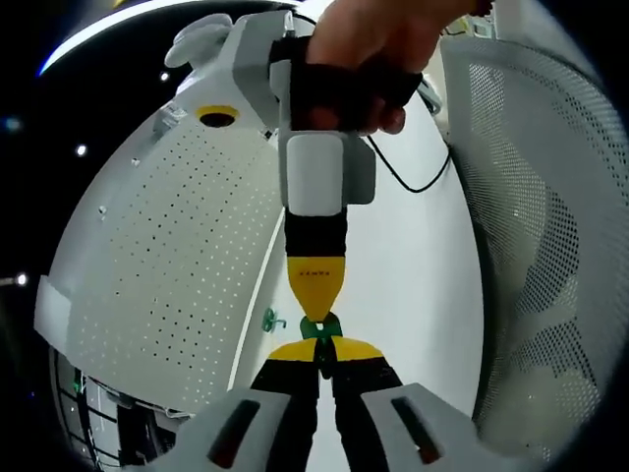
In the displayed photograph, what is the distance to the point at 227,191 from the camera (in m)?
0.44

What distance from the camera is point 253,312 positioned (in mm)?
420

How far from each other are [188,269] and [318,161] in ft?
1.26

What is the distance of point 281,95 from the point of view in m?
0.07

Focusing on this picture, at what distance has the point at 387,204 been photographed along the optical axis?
0.31 m

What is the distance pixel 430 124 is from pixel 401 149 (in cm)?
8.9

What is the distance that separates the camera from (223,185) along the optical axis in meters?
0.43

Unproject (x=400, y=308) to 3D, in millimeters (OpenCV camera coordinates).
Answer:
(90, 76, 213)

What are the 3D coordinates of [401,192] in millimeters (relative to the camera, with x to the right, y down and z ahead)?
(125, -75, 298)

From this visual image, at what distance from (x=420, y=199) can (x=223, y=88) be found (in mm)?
271

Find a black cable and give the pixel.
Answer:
(416,191)

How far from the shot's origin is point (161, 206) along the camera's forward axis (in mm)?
318

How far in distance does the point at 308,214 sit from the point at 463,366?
7.66 inches

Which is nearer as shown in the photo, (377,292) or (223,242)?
(377,292)

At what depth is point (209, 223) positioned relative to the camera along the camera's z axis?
0.40 meters

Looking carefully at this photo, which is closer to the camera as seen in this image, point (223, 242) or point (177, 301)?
point (177, 301)

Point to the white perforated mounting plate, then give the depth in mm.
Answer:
[167,265], 312 mm

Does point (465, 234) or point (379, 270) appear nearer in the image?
point (465, 234)

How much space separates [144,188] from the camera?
0.957 ft

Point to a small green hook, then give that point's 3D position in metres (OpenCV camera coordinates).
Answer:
[322,327], at (0.002, 0.051, 0.115)
